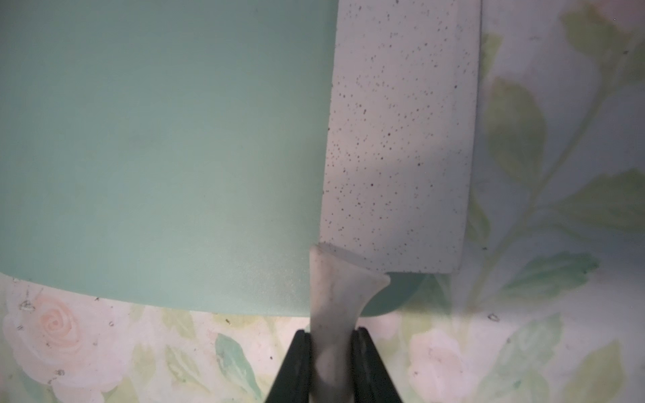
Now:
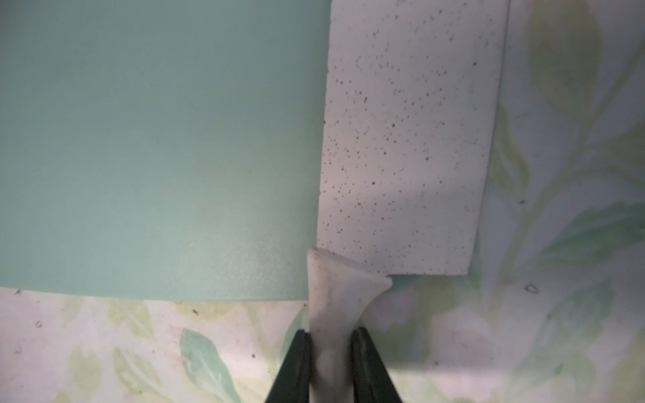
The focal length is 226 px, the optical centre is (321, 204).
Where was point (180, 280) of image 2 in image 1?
[217, 297]
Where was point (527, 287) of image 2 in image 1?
[490, 316]
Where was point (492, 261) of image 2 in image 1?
[461, 294]
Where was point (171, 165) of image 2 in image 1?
[213, 212]
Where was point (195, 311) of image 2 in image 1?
[227, 321]
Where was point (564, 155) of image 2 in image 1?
[518, 214]
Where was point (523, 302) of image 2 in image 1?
[487, 328]
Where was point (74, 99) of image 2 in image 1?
[145, 163]
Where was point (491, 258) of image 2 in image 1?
[460, 291]
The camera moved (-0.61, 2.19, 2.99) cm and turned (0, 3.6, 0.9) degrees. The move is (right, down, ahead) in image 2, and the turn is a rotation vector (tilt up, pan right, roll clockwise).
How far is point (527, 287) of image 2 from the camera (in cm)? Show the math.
Same point in image 1: (490, 316)
Lens distortion: small, but non-square pixels can throw off triangulation
Depth ~ 10.2 cm
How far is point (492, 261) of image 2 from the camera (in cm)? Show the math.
Same point in image 1: (461, 294)
Lens distortion: small
Without the rotation = (461, 294) rotated by (0, -3.6, -0.9) degrees = (443, 289)
Disparity in x = 443 - 492 = -49 px
Pixels from centre = 443 - 321 = 122 px
Depth = (focal length * move right - pixels from centre * move ahead) / disparity = (226 * (-0.61) - 122 * 2.99) / (-49) = (-137.86 - 364.78) / (-49) = -502.64 / (-49) = 10.3 cm
